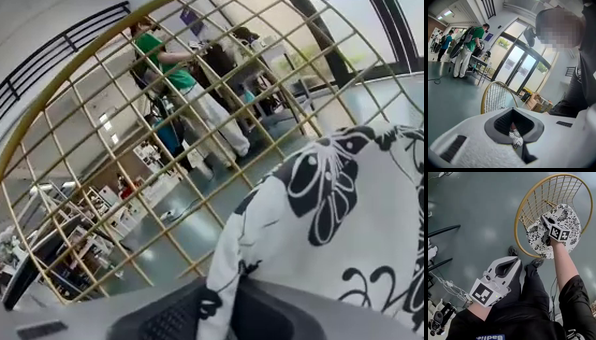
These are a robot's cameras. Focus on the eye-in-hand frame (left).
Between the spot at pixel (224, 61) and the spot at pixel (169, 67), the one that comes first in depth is the spot at pixel (169, 67).
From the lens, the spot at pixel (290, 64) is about 1.21 m away.
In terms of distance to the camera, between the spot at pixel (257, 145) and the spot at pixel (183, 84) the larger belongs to the spot at pixel (257, 145).
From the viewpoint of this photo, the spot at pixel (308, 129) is 1.25 m away.
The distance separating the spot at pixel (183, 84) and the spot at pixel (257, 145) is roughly 0.94 m.
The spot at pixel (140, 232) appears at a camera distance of 2.11 m.
